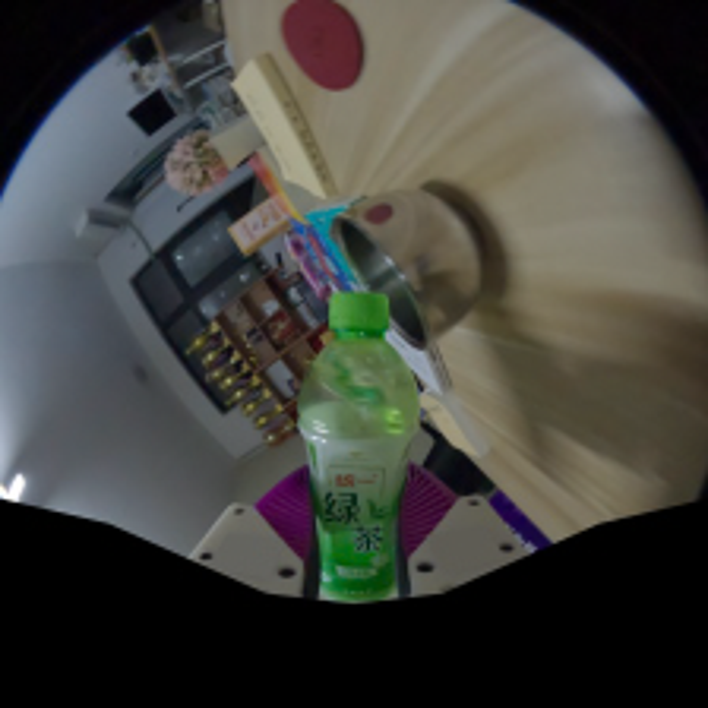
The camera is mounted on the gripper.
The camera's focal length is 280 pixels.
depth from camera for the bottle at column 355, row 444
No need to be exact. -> 0.1m
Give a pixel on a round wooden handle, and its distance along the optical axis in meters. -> I can't find the round wooden handle in this picture.
